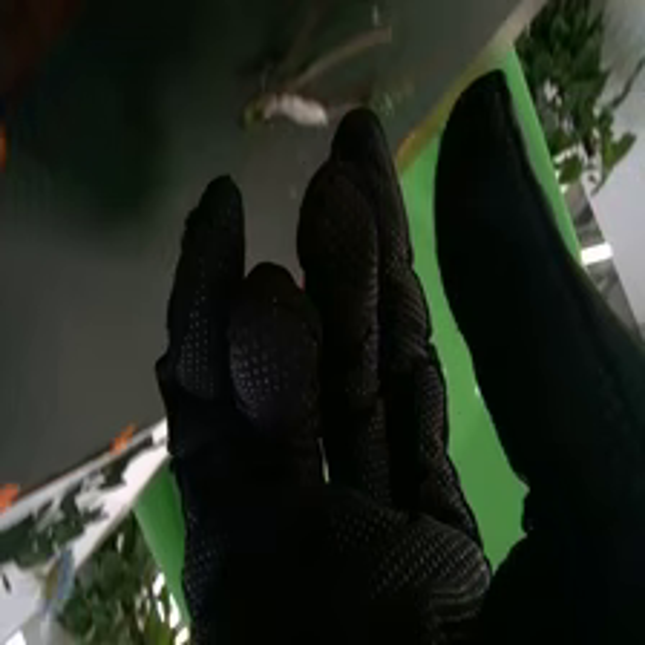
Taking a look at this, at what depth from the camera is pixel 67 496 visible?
22.3 cm

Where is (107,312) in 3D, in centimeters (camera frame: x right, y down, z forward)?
(-9.2, -0.2, 13.7)

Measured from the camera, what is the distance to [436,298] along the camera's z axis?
1.378 metres

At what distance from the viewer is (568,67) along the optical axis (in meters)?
2.330

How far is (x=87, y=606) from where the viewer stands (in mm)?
2528

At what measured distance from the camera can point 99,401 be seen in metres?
0.178

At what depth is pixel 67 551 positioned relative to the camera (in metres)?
0.290

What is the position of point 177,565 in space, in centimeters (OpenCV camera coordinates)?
(-62.9, 58.5, 136.9)

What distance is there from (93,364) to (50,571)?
0.728ft

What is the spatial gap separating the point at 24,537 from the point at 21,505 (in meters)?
0.044

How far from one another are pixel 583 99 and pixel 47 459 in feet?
10.113

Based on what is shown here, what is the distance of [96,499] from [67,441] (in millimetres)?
135

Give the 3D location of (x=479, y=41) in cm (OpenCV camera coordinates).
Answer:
(15.5, -15.8, 32.4)

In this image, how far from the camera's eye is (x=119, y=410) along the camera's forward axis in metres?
0.204

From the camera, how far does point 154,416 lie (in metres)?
0.265

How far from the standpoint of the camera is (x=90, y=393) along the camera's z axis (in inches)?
6.52
